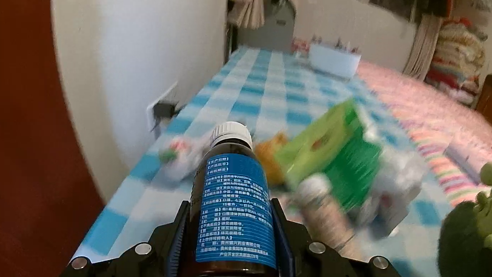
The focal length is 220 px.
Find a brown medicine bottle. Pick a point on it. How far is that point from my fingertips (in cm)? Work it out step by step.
Where the fingertips would meet: pixel (228, 210), depth ≈ 13.1 cm
Brown medicine bottle: pixel (227, 260), depth ≈ 7.2 cm
Forward = object depth - fingertip depth = 7.2 - 13.1 = -5.9 cm
Right of the fingertips ≈ 0.0 cm
Down from the fingertips ≈ 0.3 cm
Distance = √(forward² + right² + down²) = √((-5.9)² + 0.0² + 0.3²) = 5.9 cm
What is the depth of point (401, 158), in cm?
19.5
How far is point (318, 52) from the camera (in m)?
0.71
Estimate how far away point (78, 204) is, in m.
0.23
